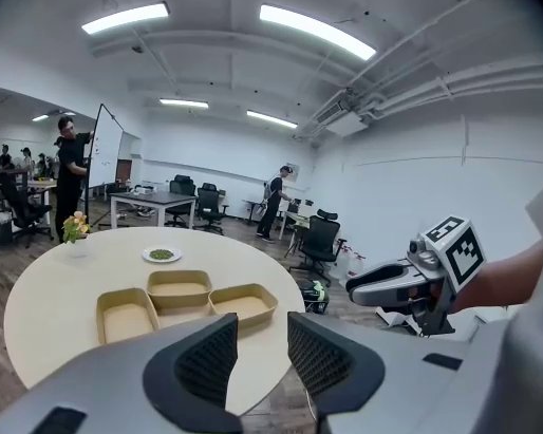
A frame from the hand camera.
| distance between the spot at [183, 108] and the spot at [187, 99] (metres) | 1.40 |
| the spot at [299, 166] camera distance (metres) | 5.35 |
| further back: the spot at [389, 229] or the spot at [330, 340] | spot at [389, 229] |
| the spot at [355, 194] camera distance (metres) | 3.16 |
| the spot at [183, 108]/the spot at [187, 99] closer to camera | spot at [187, 99] |
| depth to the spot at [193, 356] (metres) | 0.05 |
